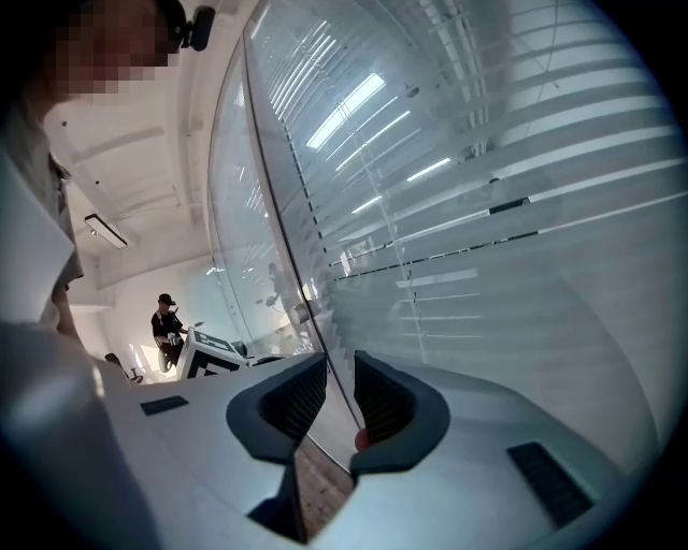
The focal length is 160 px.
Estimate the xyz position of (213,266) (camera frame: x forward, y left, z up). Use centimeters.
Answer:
(355.8, 330.9, 12.8)

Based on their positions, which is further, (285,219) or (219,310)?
(219,310)

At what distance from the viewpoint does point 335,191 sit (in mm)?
179

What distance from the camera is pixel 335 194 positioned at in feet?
0.593

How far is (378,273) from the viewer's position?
0.170 metres

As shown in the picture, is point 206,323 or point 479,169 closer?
point 479,169

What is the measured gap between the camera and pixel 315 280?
0.250 meters

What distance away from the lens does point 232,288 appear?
3.675 ft

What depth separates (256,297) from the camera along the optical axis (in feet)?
1.865

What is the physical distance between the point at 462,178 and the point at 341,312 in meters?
0.207

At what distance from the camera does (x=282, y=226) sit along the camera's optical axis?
0.826 ft

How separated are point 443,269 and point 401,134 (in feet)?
0.387

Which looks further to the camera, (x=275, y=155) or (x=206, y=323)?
(x=206, y=323)

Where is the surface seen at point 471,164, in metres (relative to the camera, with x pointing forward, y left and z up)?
(0.081, -0.089, 0.073)

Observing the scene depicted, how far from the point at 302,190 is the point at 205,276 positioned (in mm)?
4634

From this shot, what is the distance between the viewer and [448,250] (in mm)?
112

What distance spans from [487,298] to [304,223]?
9.34 inches
